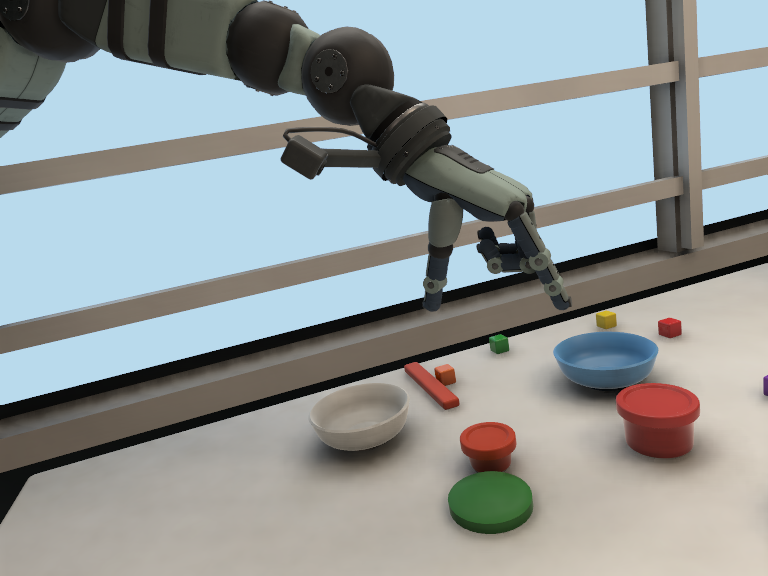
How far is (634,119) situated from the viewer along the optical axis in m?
1.086

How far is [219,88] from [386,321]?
0.482 meters

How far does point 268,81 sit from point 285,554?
35.0 centimetres

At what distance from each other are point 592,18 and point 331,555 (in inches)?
40.61

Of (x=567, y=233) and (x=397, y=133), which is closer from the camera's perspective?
(x=397, y=133)

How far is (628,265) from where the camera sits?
3.599 ft

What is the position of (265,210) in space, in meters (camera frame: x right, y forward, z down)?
(-0.196, 0.904, -0.128)

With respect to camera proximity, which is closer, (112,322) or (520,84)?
(112,322)

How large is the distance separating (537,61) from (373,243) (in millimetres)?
461

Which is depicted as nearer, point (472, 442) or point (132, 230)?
point (472, 442)

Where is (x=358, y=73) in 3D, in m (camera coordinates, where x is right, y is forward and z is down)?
(-0.018, 0.388, -0.152)

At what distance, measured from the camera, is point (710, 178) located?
1.079 metres

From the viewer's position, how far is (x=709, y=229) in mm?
1233

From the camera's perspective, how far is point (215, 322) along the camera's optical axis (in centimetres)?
91.3

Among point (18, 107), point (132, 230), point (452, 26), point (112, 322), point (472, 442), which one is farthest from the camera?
point (452, 26)

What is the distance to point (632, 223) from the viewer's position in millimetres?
1130

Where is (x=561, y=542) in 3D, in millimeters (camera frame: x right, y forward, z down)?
(113, 349, 162)

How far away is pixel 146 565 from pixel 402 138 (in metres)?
0.358

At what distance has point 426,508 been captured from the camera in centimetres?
40.5

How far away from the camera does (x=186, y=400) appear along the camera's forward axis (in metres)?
0.858

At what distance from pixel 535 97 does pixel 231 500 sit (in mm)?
793

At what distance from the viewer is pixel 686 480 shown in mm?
386

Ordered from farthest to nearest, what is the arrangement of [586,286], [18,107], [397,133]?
[586,286] > [18,107] > [397,133]
